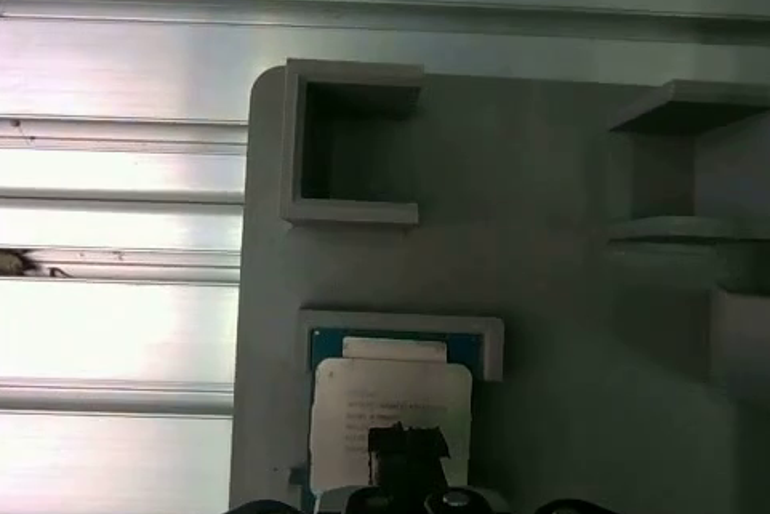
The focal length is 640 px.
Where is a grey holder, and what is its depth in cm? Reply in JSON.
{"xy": [705, 154], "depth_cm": 18.5}
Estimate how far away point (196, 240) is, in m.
0.19
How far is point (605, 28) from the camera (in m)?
0.20
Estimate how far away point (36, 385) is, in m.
0.19
